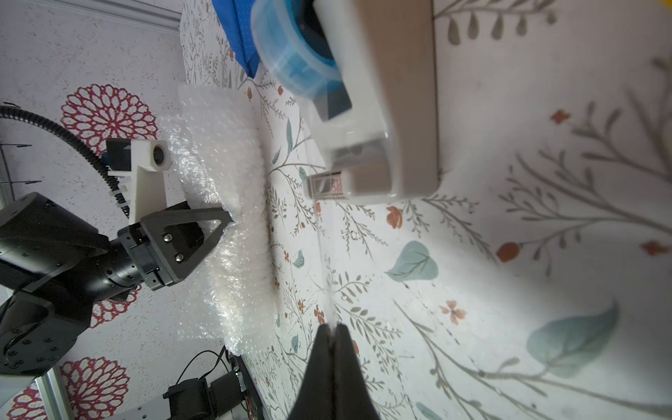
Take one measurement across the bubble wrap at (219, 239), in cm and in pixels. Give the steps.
True size: about 26.0 cm
Opposite edges: (206, 87), (230, 351)
Apparent size = sqrt((230 - 206)^2 + (351 - 87)^2) = 265 px
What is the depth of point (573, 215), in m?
0.073
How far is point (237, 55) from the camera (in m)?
0.218
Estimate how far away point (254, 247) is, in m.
0.257
